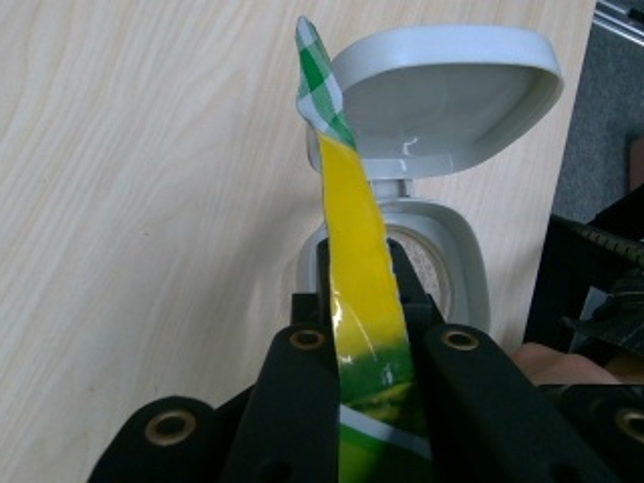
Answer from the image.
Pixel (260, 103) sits 29 centimetres from the camera.
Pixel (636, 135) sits 116 centimetres from the camera.
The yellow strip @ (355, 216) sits 8 centimetres from the camera.
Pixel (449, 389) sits 6 centimetres from the camera.
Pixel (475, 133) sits 16 centimetres from the camera.
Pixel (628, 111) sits 117 centimetres from the camera.
